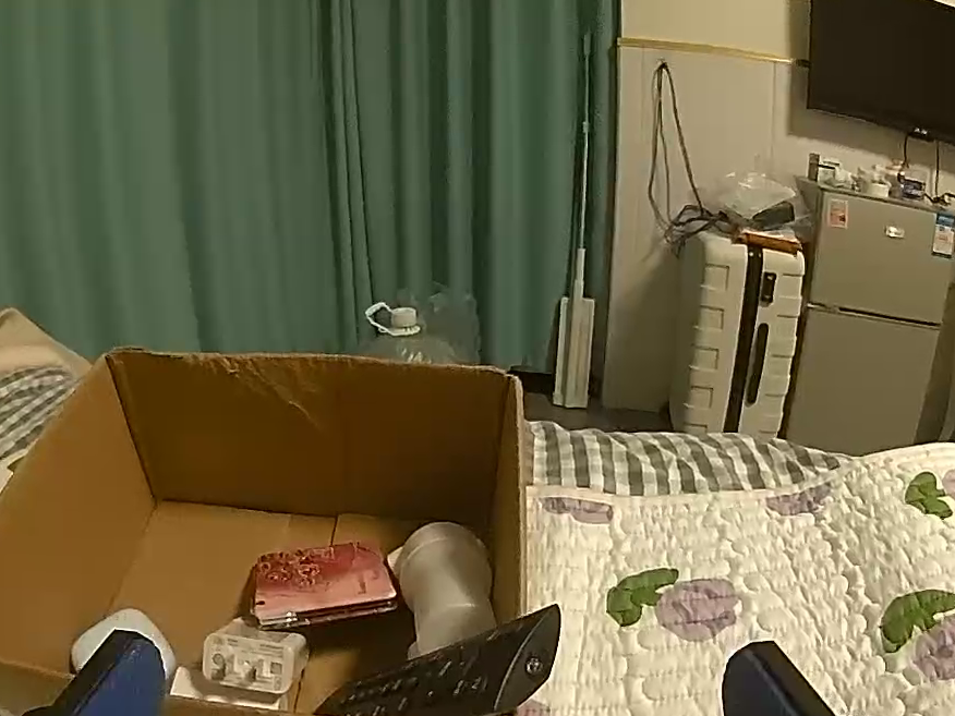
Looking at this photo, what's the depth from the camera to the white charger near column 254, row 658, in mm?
About 260 millimetres from the camera.
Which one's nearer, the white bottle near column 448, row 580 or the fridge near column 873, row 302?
It's the white bottle.
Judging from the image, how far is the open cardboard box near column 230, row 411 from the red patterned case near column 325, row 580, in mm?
Approximately 103 millimetres.
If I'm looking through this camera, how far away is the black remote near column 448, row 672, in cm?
The black remote near column 448, row 672 sits about 20.0 centimetres away.
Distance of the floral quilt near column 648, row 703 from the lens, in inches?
Roughly 11.2 inches from the viewpoint.
